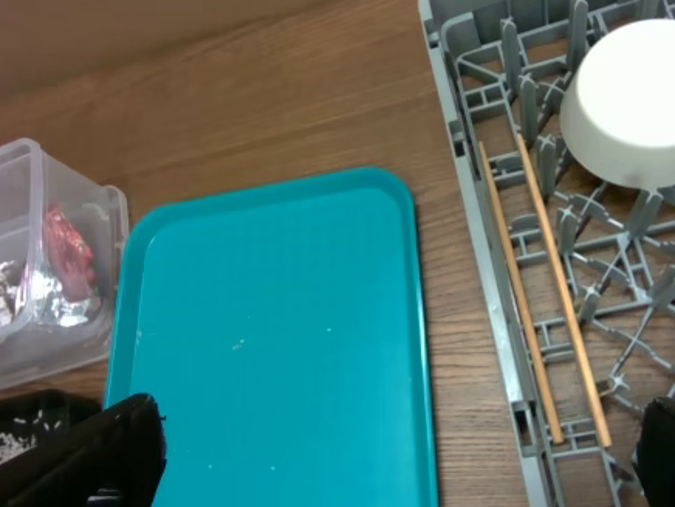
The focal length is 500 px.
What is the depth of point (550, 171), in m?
0.389
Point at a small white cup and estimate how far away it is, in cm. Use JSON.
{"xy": [649, 103], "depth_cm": 32.6}
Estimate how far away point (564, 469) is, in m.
0.349
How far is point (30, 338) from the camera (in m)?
0.440
